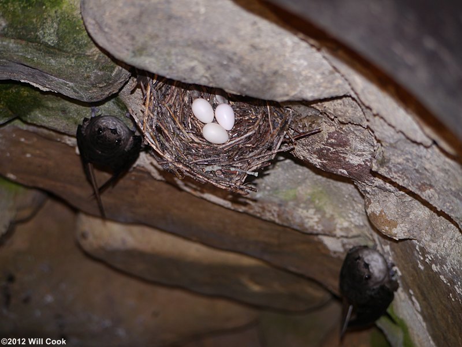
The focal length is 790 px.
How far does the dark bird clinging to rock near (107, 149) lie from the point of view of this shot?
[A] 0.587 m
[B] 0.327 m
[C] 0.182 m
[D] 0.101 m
A
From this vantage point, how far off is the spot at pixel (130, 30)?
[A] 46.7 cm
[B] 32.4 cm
A
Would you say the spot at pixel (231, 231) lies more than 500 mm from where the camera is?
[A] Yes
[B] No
A
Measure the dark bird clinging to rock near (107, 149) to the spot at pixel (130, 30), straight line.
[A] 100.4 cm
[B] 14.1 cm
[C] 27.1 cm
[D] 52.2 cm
B
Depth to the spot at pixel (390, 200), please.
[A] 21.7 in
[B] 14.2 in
A
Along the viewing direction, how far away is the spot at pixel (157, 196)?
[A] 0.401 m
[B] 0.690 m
B
